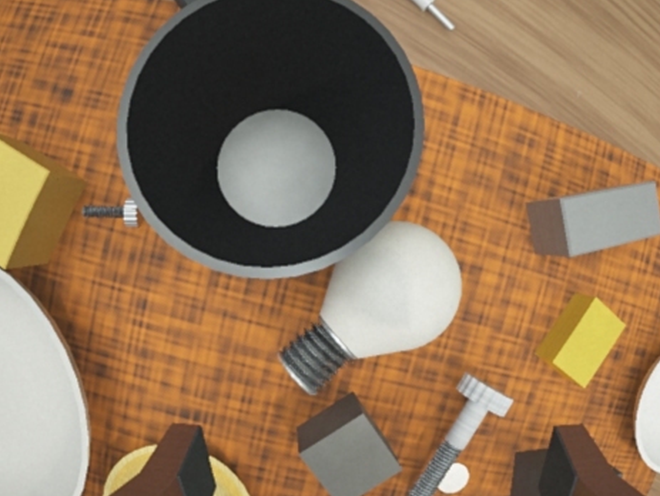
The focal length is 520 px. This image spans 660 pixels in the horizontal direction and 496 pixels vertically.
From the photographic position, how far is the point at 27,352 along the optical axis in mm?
235

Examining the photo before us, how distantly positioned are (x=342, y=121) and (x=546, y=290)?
143 millimetres

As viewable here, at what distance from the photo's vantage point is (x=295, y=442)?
0.25 m

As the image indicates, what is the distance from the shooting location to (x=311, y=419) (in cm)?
24.9

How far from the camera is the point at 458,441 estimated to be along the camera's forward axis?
239mm

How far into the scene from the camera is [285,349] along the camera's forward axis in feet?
0.72

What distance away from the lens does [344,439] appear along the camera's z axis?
219 millimetres

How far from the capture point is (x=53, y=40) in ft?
0.78

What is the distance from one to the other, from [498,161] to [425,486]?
6.81 inches

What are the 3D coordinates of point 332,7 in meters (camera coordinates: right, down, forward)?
(0.000, -0.073, 0.146)

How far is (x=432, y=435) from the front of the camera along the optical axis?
0.26 metres

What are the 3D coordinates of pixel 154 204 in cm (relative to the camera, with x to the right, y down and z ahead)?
(-5.1, -1.3, 14.5)

